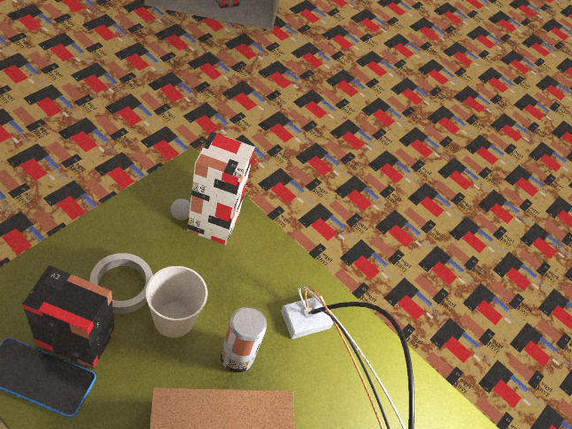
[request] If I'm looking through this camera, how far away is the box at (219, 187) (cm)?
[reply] Maybe 99.5 cm.
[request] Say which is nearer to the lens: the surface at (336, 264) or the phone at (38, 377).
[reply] The phone at (38, 377), it seems.
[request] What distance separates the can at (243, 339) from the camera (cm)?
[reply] 88.8 cm or so.
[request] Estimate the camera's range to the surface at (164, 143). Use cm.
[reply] Maybe 230.6 cm.
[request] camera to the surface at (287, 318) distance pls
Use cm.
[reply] I'd say 104.0 cm.
